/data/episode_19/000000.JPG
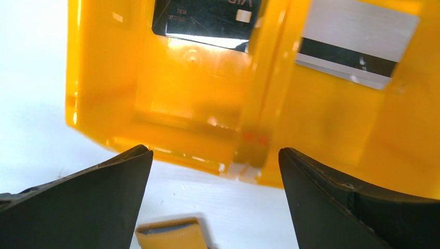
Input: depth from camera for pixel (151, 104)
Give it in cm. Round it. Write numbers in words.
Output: Twenty-one centimetres
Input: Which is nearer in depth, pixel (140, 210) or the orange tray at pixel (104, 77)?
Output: The orange tray at pixel (104, 77)
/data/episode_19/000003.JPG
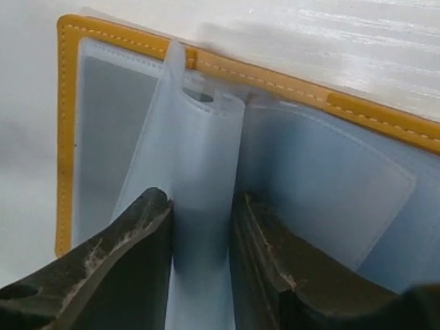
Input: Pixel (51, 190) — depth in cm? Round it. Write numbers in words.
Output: Twenty-two centimetres
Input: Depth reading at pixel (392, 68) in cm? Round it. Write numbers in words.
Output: Twelve centimetres
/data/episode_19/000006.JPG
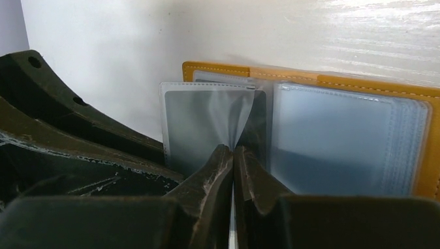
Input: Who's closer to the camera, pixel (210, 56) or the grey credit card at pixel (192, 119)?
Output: The grey credit card at pixel (192, 119)
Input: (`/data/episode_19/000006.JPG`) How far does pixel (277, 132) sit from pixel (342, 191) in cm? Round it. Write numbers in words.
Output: Four centimetres
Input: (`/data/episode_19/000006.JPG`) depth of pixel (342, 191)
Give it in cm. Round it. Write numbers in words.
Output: Thirteen centimetres
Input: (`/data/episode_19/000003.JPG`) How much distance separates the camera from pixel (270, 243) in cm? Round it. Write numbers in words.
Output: Ten centimetres
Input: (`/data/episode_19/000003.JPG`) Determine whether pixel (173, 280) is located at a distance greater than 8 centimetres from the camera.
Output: Yes
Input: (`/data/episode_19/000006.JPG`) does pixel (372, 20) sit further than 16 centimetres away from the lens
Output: No
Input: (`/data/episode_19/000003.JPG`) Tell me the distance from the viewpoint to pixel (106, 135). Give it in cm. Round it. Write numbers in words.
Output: Eighteen centimetres
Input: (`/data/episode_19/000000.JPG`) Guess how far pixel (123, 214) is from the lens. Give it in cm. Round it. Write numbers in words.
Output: Eleven centimetres
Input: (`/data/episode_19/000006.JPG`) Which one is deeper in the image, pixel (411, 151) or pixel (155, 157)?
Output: Pixel (155, 157)
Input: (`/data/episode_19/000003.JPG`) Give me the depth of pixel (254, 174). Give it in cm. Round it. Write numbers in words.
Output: Fourteen centimetres
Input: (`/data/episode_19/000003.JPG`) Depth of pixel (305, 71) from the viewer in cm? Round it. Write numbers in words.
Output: Thirteen centimetres
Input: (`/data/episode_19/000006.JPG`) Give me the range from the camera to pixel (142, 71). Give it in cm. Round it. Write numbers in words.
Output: Twenty-six centimetres
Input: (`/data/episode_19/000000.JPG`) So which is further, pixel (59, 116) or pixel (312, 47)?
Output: Pixel (59, 116)
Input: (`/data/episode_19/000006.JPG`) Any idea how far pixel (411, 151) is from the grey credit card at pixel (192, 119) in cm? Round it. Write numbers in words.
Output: Ten centimetres
